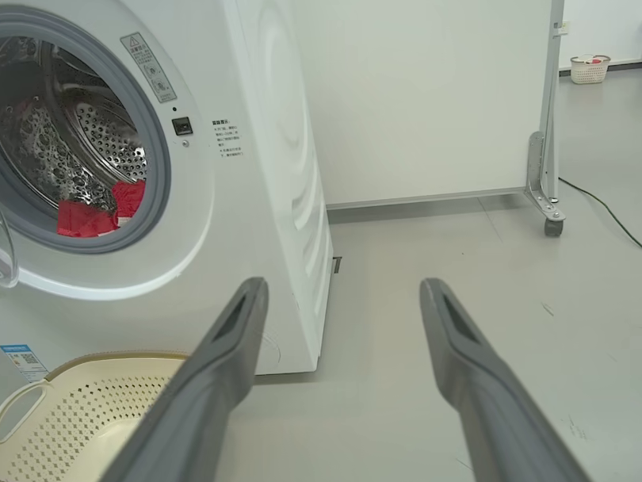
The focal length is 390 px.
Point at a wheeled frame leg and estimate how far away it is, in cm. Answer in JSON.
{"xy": [535, 162], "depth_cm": 100.8}
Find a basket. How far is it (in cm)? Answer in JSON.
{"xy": [41, 465], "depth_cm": 55.7}
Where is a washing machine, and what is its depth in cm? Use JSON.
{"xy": [105, 35], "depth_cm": 42.3}
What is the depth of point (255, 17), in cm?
50.3
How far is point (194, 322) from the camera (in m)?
0.63
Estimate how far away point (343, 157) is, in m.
1.07
